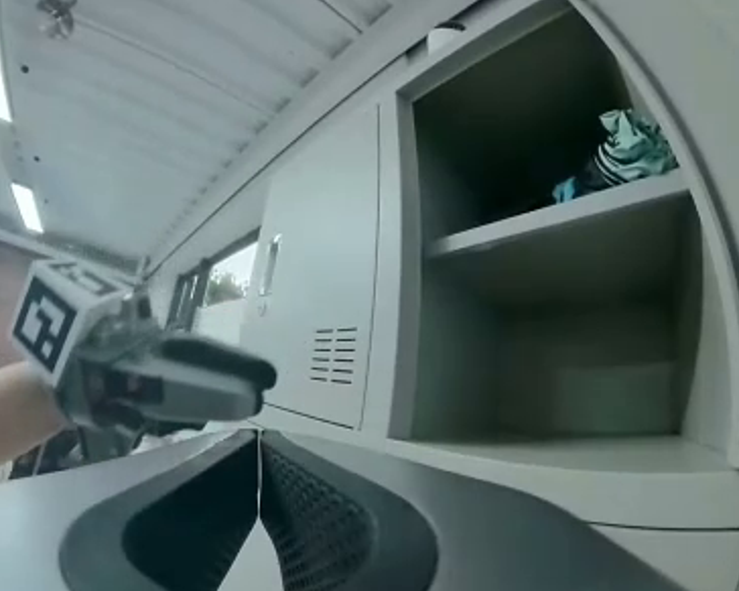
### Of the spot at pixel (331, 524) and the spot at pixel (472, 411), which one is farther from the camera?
spot at pixel (472, 411)

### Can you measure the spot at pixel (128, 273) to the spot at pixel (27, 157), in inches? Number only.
84.9

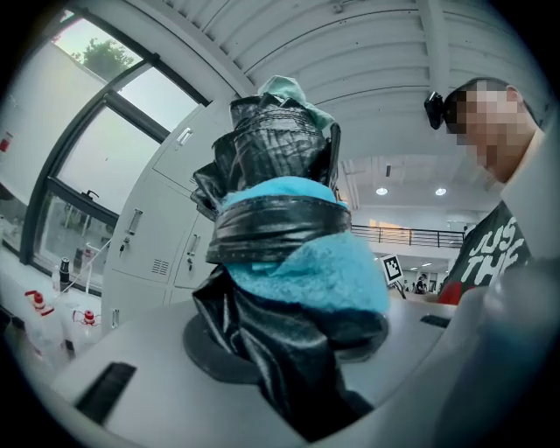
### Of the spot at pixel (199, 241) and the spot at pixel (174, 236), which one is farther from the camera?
spot at pixel (199, 241)

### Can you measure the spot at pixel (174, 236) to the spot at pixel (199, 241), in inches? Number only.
5.1

